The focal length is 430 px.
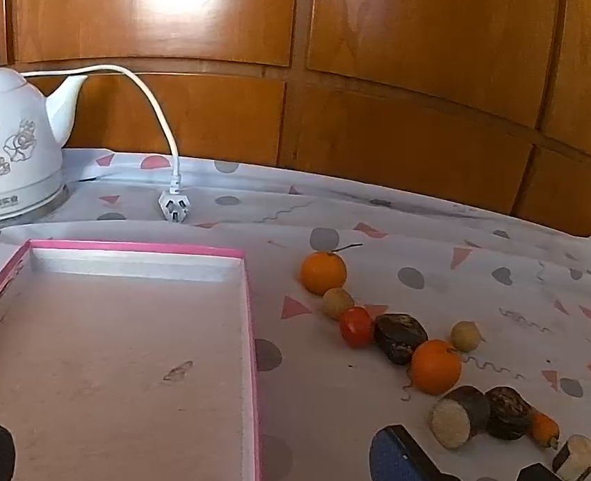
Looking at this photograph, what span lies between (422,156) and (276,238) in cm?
28.1

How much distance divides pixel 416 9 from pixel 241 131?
0.290 m

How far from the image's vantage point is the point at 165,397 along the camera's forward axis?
22.8 cm

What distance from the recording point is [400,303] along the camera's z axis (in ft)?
1.260

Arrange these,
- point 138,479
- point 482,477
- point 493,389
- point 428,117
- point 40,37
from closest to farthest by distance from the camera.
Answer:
point 138,479
point 482,477
point 493,389
point 40,37
point 428,117

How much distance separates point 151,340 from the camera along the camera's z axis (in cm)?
26.8

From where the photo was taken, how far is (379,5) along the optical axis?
481 mm

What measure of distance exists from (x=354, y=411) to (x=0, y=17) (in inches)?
24.16

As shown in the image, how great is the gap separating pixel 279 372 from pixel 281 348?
0.023 meters

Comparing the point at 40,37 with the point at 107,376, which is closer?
the point at 107,376

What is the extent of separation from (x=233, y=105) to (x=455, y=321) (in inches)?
14.31

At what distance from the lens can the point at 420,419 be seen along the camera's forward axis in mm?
260

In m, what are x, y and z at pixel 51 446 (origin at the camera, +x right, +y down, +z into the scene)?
(-0.125, 0.107, 0.177)

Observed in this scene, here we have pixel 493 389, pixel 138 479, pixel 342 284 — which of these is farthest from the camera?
pixel 342 284

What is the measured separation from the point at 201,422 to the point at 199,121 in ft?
1.344

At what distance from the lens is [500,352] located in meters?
0.351

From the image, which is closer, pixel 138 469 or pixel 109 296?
pixel 138 469

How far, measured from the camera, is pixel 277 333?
0.998 ft

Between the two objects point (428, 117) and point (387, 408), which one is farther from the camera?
point (428, 117)

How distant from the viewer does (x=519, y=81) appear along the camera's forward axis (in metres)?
0.535

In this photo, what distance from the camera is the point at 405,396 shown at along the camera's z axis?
0.276 m

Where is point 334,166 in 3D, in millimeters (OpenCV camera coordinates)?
(56, -101, 576)

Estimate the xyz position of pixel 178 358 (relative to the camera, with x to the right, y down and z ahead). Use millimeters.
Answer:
(-74, 75, 259)
